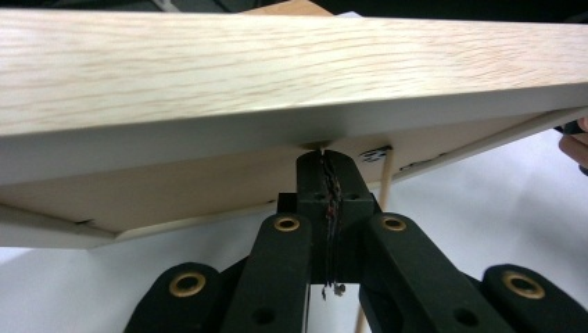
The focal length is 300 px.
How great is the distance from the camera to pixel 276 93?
6.4 cm

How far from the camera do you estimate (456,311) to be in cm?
5.0

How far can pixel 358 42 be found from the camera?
0.076 metres

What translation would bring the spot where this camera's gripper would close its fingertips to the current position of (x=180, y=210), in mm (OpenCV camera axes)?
(-83, 21, 82)

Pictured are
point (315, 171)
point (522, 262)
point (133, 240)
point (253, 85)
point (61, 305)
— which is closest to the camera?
point (253, 85)

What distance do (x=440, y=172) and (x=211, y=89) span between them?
1.004 feet

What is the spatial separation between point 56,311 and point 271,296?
0.651ft

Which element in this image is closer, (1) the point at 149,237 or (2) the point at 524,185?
(1) the point at 149,237

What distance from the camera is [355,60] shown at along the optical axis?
2.90 inches

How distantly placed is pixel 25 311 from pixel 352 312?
0.203 metres

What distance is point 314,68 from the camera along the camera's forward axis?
70 millimetres

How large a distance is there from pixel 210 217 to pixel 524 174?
13.65 inches

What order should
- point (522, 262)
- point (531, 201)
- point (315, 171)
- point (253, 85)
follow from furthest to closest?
point (531, 201)
point (522, 262)
point (315, 171)
point (253, 85)

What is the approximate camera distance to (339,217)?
8.1 cm

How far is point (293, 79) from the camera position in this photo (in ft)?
0.220

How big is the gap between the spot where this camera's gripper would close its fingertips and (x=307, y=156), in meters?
0.012

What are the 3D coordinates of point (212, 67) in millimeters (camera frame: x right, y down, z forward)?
(-17, -21, 64)

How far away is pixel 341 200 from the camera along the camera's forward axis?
79 mm

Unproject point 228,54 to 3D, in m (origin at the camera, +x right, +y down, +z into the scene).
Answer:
(-0.015, -0.025, 0.066)

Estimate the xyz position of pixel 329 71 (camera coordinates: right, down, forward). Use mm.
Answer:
(8, -22, 71)

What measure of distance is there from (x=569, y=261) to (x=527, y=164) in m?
0.122

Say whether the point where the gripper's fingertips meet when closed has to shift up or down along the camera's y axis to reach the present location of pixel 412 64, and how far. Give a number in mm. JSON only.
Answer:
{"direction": "up", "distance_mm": 34}

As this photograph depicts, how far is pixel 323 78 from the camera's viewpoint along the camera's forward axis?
6.9 cm

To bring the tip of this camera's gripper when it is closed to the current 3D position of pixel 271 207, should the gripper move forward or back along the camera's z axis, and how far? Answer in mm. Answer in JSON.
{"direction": "forward", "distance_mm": 135}

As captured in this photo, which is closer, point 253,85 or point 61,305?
point 253,85

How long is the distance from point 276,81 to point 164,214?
0.523 feet

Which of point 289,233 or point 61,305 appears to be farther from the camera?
point 61,305
